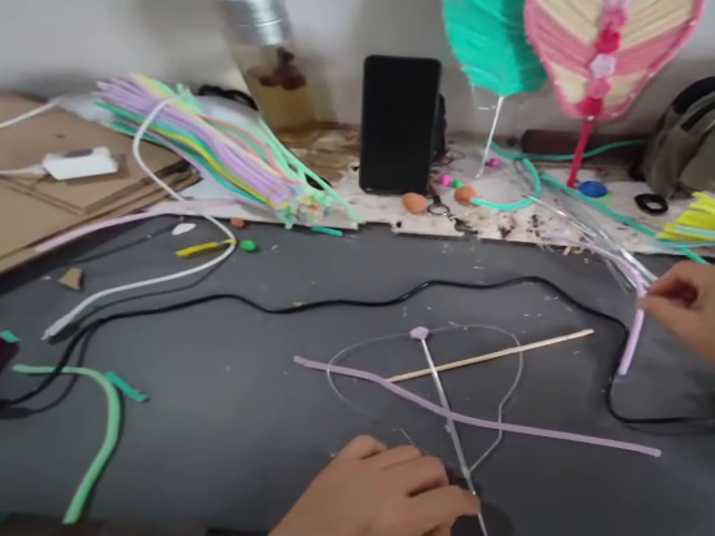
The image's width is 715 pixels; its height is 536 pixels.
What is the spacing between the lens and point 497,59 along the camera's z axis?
0.443 metres

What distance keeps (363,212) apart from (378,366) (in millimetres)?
236

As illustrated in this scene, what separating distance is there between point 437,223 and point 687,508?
0.384m

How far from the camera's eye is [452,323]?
36.6 centimetres

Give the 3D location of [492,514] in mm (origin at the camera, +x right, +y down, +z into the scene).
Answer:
(87, 217, 239)

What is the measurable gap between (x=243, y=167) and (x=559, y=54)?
0.333m

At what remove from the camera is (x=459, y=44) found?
1.475ft

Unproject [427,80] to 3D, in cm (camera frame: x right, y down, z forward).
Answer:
(7.6, -24.6, 46.8)

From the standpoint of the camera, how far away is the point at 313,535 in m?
0.197

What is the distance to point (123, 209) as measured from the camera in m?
0.513

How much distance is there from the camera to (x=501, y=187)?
496 mm

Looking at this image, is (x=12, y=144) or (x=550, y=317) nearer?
(x=550, y=317)

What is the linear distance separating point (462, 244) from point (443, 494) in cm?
31.3

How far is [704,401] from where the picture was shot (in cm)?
27.1

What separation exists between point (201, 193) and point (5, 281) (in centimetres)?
21.2

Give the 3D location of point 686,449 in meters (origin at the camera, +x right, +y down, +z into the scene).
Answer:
(0.242, 0.175, 0.248)

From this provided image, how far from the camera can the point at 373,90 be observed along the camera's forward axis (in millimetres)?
478

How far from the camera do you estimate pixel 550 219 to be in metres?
0.444

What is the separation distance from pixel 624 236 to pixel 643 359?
0.184m
